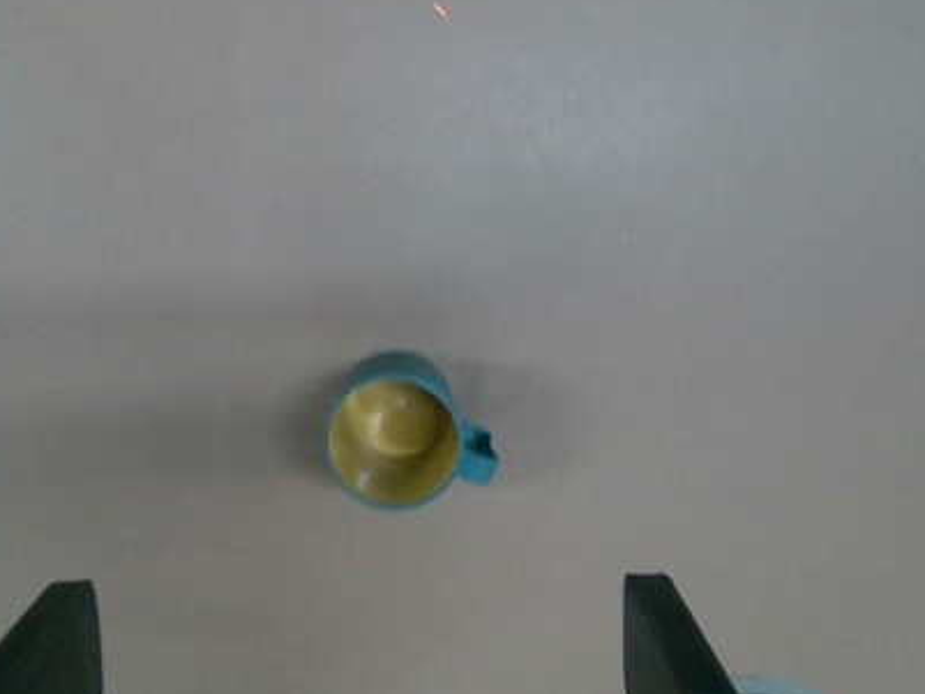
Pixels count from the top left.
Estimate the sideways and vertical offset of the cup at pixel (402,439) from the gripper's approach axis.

right by 2 millimetres, down by 106 millimetres

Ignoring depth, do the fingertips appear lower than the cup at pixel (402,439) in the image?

yes

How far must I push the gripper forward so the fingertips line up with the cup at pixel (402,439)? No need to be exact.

432 millimetres

